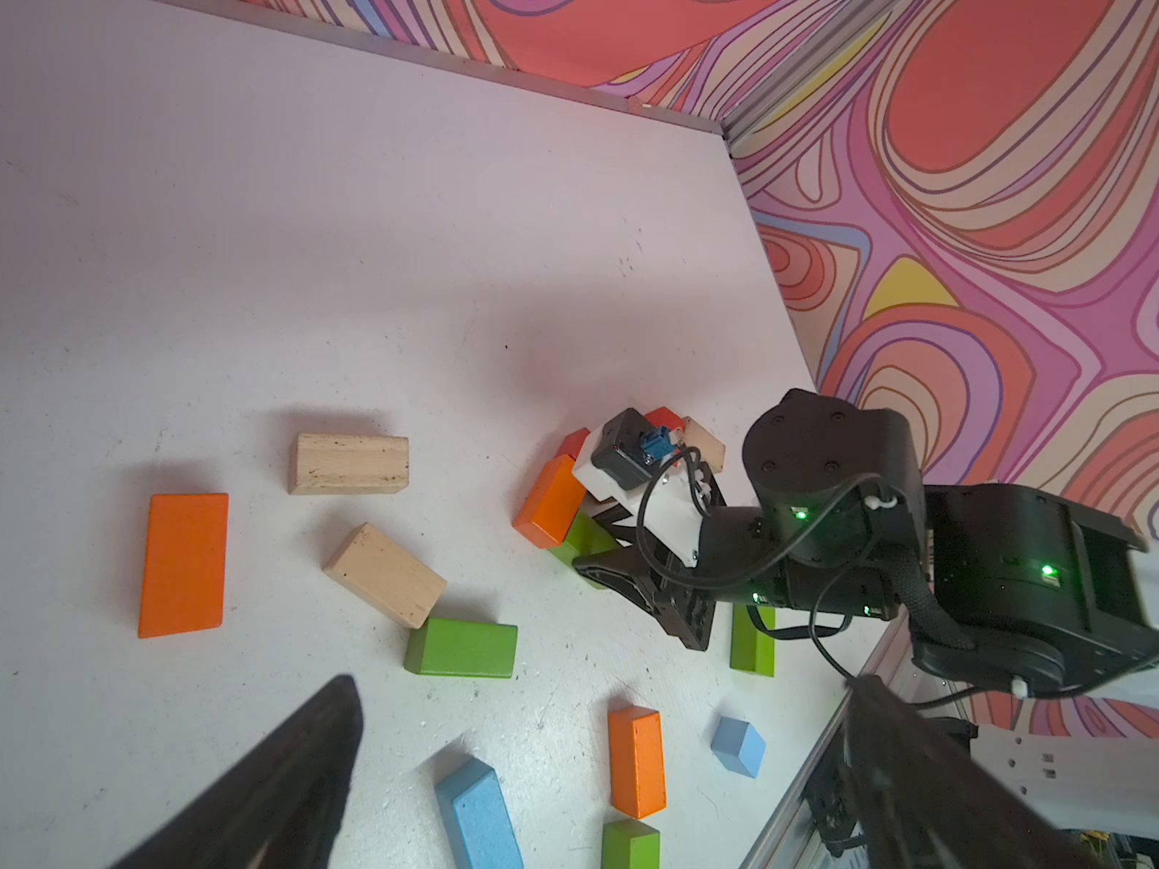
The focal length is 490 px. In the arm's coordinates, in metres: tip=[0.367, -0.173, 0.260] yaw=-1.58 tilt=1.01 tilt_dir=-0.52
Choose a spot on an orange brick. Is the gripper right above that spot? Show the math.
Orange brick: pixel (185, 553)
Spot straight below the gripper: (331, 651)
Offset right in the picture ≈ -0.074 m
Offset up in the picture ≈ 0.043 m
Picture right, in the arm's axes = (cos(yaw), sin(yaw)) = (cos(-1.58), sin(-1.58)) = (-0.009, -1.000)
Picture up, in the arm's axes = (-sin(yaw), cos(yaw)) = (1.000, -0.009)
Move = offset right * picture right + offset up * picture up = -0.074 * (-0.009, -1.000) + 0.043 * (1.000, -0.009) = (0.044, 0.074) m
Goal = tip + move = (0.367, -0.173) + (0.044, 0.074) = (0.411, -0.099) m
Length of the move = sqrt(0.044^2 + 0.074^2) = 0.086 m
Lined up (within 0.02 m)? 0.086 >= 0.02, so no
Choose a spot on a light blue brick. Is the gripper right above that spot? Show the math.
Light blue brick: pixel (740, 746)
Spot straight below the gripper: (331, 651)
Offset right in the picture ≈ 0.321 m
Offset up in the picture ≈ -0.079 m
Picture right, in the arm's axes = (cos(yaw), sin(yaw)) = (cos(-1.58), sin(-1.58)) = (-0.009, -1.000)
Picture up, in the arm's axes = (-sin(yaw), cos(yaw)) = (1.000, -0.009)
Move = offset right * picture right + offset up * picture up = 0.321 * (-0.009, -1.000) + (-0.079) * (1.000, -0.009) = (-0.082, -0.320) m
Goal = tip + move = (0.367, -0.173) + (-0.082, -0.320) = (0.285, -0.493) m
Length of the move = sqrt((-0.082)^2 + (-0.320)^2) = 0.330 m
Lined up (within 0.02 m)? 0.330 >= 0.02, so no
